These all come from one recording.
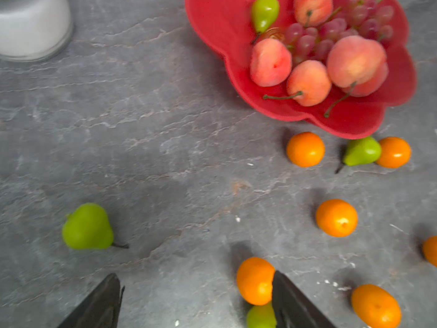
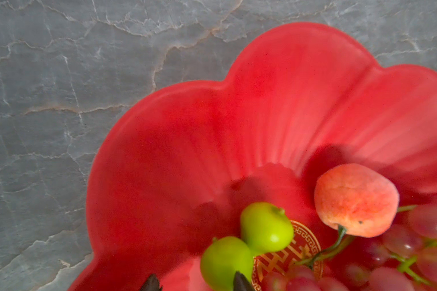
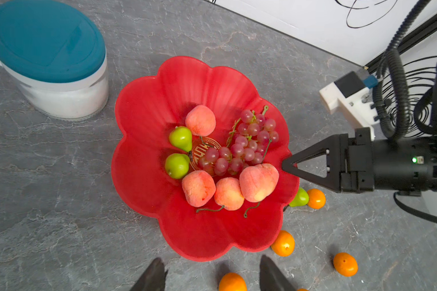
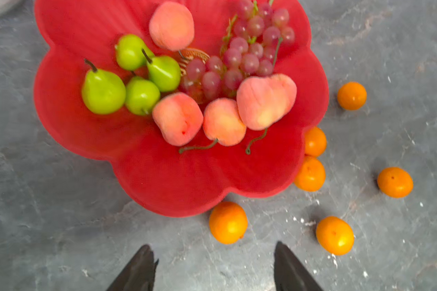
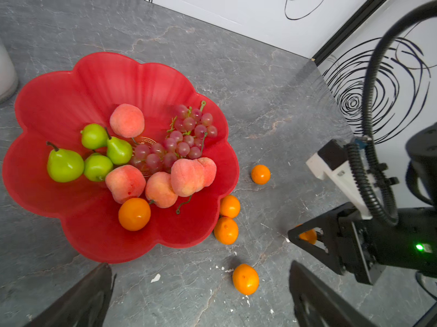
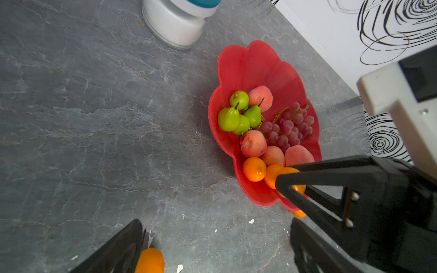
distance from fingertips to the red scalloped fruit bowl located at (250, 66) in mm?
248
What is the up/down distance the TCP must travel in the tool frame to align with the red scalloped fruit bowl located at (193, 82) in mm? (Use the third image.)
51 up
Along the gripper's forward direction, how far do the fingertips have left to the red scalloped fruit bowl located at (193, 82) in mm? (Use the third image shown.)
238
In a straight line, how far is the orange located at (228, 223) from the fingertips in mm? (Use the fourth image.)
98
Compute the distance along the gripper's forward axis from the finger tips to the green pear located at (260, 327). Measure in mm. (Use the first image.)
25
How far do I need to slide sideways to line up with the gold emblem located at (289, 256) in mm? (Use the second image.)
68 right
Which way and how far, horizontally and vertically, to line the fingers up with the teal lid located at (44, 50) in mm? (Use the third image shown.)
144 left and 90 up
